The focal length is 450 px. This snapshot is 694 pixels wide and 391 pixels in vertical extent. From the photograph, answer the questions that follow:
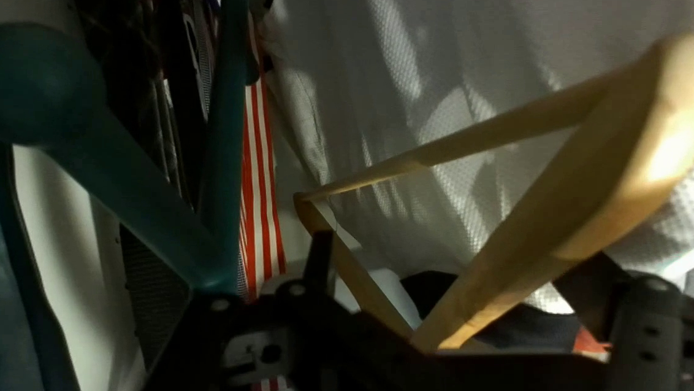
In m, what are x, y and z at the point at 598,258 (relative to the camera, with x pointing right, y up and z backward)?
(0.074, -0.018, -0.130)

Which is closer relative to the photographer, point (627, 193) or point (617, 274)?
point (627, 193)

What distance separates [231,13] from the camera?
0.297 m

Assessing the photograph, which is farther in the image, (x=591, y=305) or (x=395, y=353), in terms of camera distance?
(x=591, y=305)

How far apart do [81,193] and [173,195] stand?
13.8cm

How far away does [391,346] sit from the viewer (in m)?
0.088

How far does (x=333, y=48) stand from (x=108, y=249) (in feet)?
0.708

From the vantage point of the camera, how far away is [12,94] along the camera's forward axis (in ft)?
0.312

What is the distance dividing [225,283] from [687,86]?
0.506 feet

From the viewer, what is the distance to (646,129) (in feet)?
0.301

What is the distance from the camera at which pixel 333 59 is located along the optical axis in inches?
14.26

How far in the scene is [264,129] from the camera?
1.387 feet

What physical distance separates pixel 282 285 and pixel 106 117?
0.198 feet

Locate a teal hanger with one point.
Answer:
[225, 124]

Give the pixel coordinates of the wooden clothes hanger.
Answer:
(535, 216)

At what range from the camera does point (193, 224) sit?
0.509 feet

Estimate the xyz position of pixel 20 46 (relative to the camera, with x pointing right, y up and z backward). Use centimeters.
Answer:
(-6.8, 3.1, -9.6)

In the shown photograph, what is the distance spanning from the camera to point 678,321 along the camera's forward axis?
93 millimetres

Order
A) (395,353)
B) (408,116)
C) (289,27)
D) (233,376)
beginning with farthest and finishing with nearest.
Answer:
(289,27)
(408,116)
(233,376)
(395,353)
